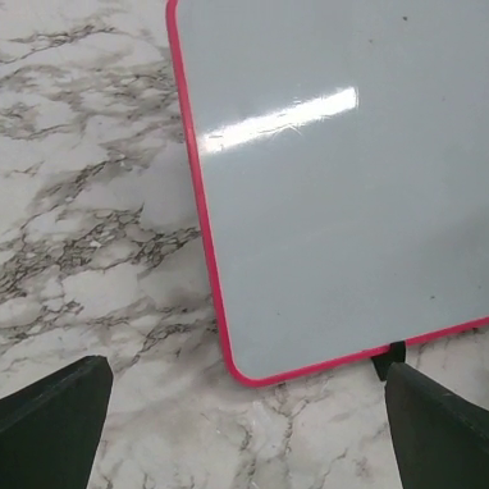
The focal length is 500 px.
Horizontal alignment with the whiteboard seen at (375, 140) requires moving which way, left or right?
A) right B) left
A) right
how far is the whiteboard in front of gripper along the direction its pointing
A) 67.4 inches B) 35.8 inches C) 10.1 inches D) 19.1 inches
C) 10.1 inches
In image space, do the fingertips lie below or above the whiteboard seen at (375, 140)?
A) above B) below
B) below
